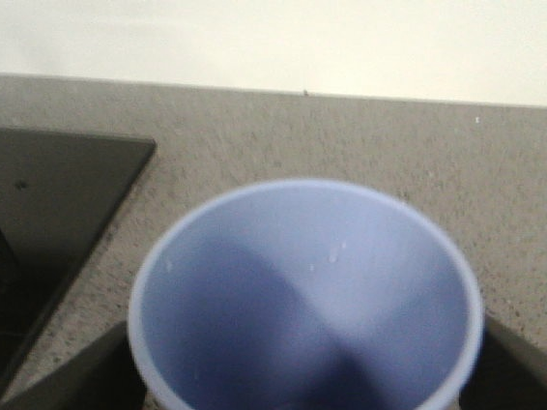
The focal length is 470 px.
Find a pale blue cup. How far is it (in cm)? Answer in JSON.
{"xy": [304, 319], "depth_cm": 14.8}
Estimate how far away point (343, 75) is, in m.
0.423
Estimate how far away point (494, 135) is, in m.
0.377
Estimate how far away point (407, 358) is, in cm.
12.7
